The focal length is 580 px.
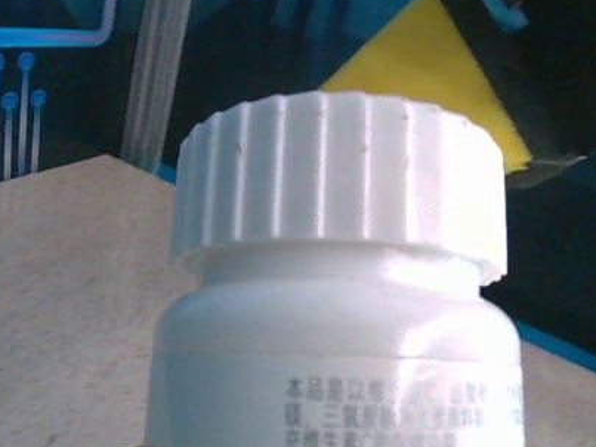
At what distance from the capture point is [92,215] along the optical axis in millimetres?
606

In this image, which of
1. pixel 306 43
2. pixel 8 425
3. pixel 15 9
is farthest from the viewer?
pixel 306 43

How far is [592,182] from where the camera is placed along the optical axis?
60.4cm

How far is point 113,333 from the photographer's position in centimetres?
44.5

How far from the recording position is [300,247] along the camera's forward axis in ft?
0.183

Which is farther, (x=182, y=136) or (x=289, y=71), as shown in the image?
(x=182, y=136)

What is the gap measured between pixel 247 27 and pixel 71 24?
7.80 inches

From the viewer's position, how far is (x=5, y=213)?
56.1 centimetres

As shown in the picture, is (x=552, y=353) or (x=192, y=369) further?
(x=552, y=353)

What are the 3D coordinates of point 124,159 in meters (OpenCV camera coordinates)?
(-0.234, -0.086, 0.794)

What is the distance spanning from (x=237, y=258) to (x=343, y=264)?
0.44 inches

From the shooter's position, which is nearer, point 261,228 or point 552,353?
point 261,228

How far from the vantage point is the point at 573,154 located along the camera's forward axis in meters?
0.164

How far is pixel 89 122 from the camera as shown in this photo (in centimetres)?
71.3

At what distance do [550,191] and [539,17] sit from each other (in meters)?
0.504

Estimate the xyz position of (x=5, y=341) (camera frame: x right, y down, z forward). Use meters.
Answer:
(-0.206, 0.083, 0.406)

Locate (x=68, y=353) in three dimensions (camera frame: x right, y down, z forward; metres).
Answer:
(-0.165, 0.093, 0.413)

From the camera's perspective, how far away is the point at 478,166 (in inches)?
2.47

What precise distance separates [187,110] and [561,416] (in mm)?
571

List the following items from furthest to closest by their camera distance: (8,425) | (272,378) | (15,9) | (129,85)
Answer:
(129,85), (15,9), (8,425), (272,378)

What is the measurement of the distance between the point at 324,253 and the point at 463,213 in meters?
0.016

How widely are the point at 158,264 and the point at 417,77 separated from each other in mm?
444

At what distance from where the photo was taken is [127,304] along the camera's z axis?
484 millimetres
